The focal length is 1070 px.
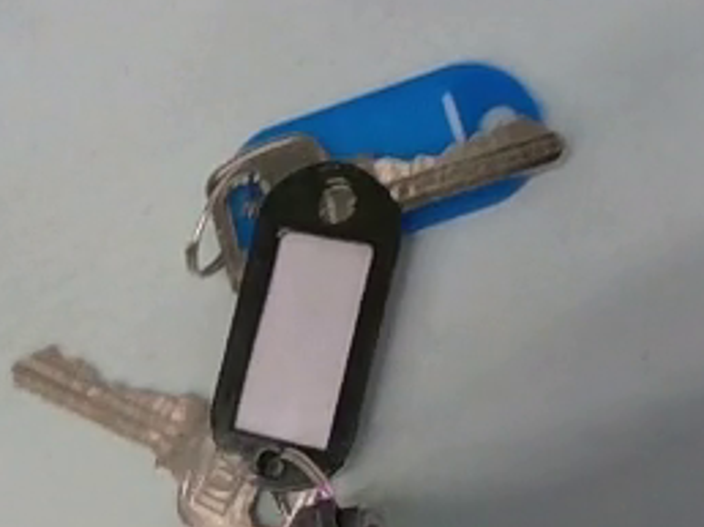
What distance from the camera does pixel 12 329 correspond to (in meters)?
0.169

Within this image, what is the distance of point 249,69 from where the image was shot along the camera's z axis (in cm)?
17.1

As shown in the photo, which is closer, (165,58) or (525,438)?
(525,438)

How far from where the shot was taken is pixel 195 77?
0.172m

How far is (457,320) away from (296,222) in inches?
1.09

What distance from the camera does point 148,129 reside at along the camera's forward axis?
0.563ft

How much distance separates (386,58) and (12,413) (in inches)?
3.14

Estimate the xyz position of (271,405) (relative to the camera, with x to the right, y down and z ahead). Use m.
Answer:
(-0.012, 0.021, 0.157)

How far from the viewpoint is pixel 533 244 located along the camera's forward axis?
0.158 m

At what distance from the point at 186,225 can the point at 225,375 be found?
0.025 metres

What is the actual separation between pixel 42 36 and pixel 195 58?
0.026 meters

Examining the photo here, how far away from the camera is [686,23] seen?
162 millimetres

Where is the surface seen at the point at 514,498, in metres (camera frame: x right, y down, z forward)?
(0.023, 0.034, 0.150)

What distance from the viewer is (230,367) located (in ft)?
0.520

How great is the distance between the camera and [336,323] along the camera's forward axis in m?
0.157

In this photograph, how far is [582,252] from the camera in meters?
0.157

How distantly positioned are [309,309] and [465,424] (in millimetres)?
28

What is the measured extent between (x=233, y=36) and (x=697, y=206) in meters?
0.075

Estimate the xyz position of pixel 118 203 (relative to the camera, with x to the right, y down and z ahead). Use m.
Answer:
(-0.037, -0.009, 0.170)
